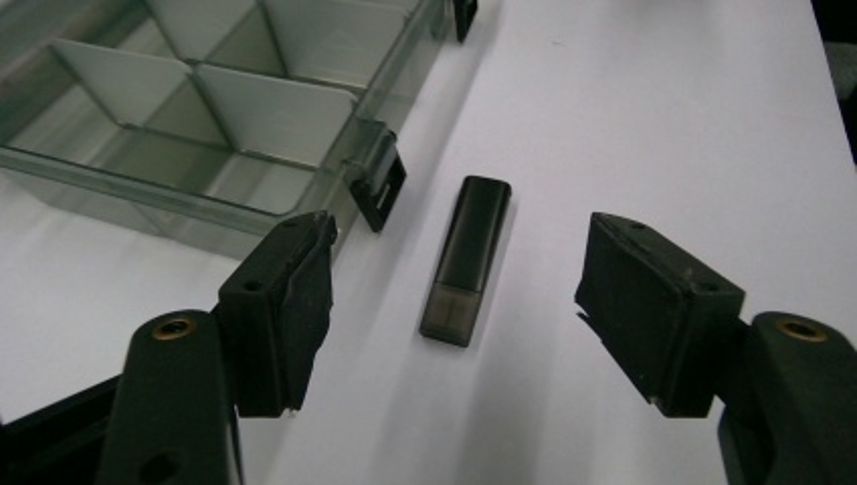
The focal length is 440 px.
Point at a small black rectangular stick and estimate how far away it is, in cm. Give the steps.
Position in the image: (465, 261)
Edges: (442, 252), (490, 267)
Apparent size = sqrt((490 - 442)**2 + (267 - 252)**2) = 50 px
Actual size ~ 1.7 cm
Depth = focal length * actual size / apparent size = 440 * 1.7 / 50 = 15.0 cm
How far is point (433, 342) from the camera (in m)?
0.138
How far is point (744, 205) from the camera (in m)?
0.162
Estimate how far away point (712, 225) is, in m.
0.157
